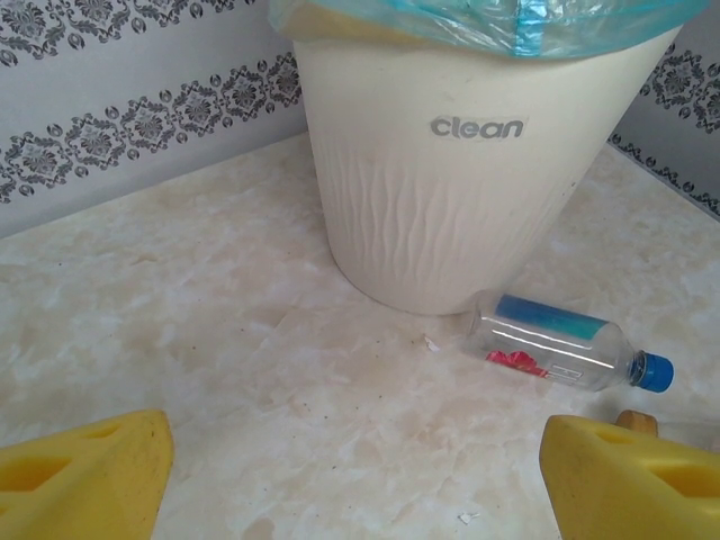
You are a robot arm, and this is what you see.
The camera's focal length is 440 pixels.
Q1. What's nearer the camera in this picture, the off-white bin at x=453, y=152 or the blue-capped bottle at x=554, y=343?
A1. That would be the off-white bin.

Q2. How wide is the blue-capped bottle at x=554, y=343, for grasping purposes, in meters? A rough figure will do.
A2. Something like 0.06 m.

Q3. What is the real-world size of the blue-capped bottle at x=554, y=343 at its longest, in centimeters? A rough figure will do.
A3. I'd guess 16 cm.

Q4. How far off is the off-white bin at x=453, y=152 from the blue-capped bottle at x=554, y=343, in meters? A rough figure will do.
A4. I get 0.20 m.

